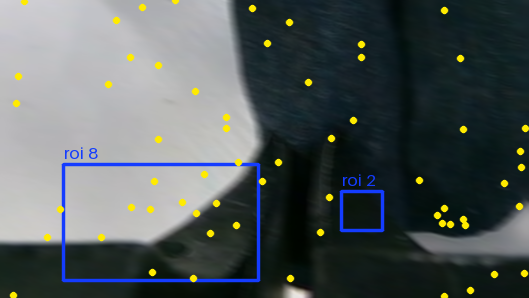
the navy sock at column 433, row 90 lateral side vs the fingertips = right
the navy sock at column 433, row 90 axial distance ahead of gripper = 1 cm
